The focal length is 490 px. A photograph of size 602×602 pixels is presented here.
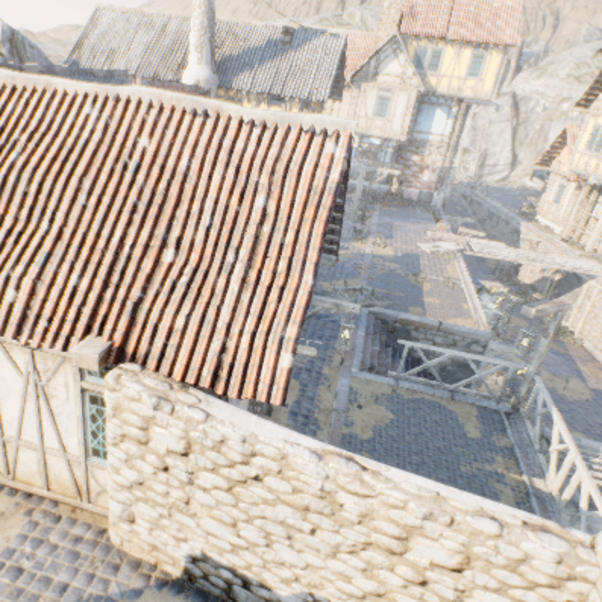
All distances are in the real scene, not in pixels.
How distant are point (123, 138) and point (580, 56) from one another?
7324 cm

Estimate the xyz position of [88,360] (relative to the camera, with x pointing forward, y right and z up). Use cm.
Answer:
(590, -270, -76)

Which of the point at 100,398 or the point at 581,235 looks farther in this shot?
the point at 581,235

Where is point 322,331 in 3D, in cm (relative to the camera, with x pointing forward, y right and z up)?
(1475, 59, -96)

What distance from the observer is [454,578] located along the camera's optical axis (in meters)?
4.94

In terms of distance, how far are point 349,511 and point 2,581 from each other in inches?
194

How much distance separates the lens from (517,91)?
6682 cm

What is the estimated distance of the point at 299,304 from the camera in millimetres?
6403

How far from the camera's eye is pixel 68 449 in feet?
22.7

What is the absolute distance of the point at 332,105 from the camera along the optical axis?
35218mm

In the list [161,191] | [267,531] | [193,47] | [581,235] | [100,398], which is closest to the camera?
[267,531]

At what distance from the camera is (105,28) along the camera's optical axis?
25.9 m

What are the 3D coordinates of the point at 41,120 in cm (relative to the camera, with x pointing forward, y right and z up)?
(767, -416, 286)

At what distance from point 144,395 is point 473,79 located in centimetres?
3304

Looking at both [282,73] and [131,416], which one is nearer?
[131,416]

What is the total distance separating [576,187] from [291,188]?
3112 cm

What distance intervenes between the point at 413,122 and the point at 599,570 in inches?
1320

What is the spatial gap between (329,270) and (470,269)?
714 inches

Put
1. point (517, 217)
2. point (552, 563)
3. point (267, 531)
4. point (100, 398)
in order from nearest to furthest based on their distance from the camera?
1. point (552, 563)
2. point (267, 531)
3. point (100, 398)
4. point (517, 217)

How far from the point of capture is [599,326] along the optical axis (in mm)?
24764

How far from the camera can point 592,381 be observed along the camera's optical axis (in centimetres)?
2204

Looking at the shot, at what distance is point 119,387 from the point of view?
5.68m

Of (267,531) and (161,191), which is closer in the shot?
(267,531)
